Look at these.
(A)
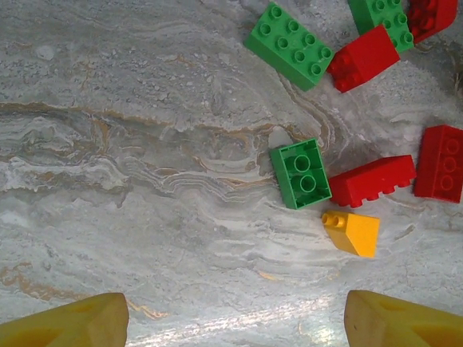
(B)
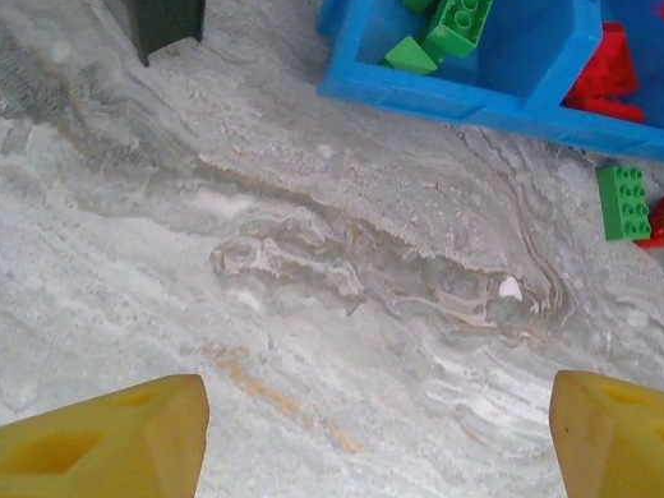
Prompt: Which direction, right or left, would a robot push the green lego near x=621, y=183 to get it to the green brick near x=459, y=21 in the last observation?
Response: left

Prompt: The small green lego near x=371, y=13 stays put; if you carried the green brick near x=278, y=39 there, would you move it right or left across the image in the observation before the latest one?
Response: right

